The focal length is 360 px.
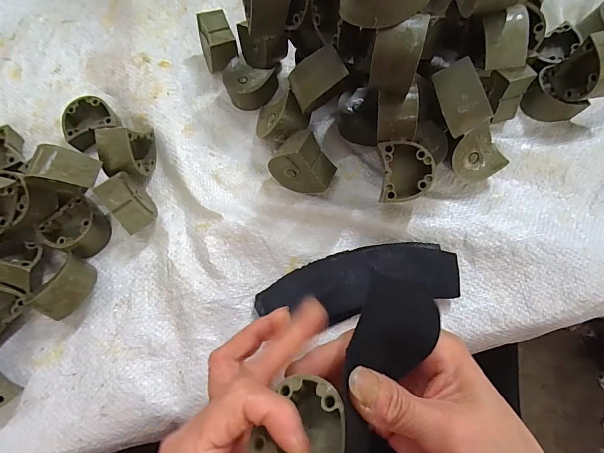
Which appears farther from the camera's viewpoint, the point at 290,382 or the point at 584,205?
the point at 584,205

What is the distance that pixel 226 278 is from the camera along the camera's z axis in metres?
0.281

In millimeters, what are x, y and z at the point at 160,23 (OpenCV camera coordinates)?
(-148, -213, 375)

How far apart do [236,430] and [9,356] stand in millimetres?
230

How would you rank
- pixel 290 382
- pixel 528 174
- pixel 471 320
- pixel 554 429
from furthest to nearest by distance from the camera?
pixel 554 429 → pixel 528 174 → pixel 471 320 → pixel 290 382

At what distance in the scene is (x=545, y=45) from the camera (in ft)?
1.122

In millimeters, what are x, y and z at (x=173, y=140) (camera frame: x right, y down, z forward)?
(-114, -76, 318)

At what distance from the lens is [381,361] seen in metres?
0.178

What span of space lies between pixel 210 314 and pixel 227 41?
0.248 m

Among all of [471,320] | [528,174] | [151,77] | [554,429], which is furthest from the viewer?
[554,429]

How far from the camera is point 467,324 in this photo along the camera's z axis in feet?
0.893

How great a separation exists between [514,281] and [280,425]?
0.220 m

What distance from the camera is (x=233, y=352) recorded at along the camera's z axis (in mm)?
204

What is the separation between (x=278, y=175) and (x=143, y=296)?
148 millimetres

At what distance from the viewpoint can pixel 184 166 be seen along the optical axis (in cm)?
31.0

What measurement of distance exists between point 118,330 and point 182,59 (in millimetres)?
267

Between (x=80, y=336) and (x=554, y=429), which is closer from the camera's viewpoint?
(x=80, y=336)

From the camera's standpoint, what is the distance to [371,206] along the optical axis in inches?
11.92

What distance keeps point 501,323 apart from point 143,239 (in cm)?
29.6

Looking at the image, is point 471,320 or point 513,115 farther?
point 513,115

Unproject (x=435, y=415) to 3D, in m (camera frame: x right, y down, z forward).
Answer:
(0.059, 0.083, 0.158)

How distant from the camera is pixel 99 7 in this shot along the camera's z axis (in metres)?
0.403

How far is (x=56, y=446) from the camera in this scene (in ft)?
0.825
